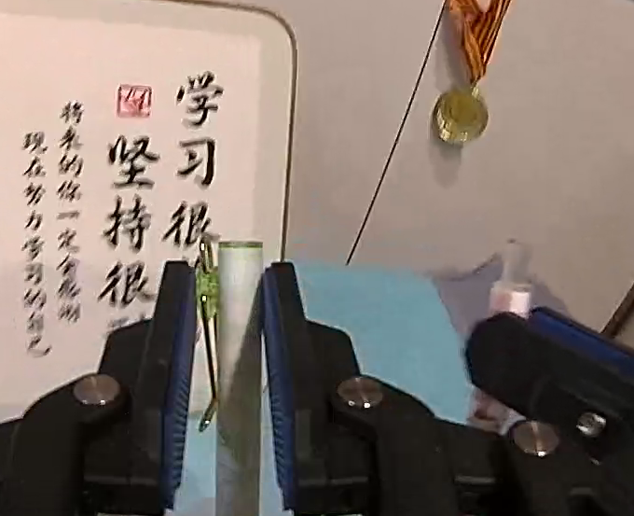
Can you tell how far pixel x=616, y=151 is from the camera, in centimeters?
approx. 70.5 centimetres

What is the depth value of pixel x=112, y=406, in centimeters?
approx. 7.8 centimetres

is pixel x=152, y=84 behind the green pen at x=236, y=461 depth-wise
yes

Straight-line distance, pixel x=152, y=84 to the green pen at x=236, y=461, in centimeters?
approx. 21.1 centimetres

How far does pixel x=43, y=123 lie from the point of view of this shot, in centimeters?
approx. 24.7 centimetres

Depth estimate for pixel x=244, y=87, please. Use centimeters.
approx. 29.9 centimetres

